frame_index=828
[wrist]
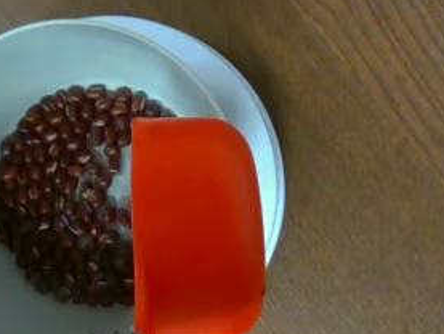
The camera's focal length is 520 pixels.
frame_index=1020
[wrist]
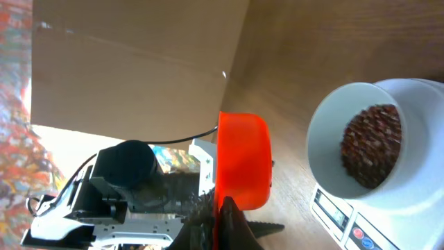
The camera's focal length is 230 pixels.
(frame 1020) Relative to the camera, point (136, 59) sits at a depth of 924 millimeters.
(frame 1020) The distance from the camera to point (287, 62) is 541 millimeters.
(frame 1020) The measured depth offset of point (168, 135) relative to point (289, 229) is 641 millimeters.
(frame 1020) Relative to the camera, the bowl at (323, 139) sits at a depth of 289 millimeters.
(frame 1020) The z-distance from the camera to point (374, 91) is 230 millimeters.
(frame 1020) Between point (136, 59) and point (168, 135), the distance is 366 millimeters.
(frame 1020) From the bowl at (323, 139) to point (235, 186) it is 225 millimeters.
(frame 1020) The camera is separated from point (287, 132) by 493 millimeters.
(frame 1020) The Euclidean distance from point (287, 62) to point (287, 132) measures 173 millimeters.
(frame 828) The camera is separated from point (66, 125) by 208 millimeters.
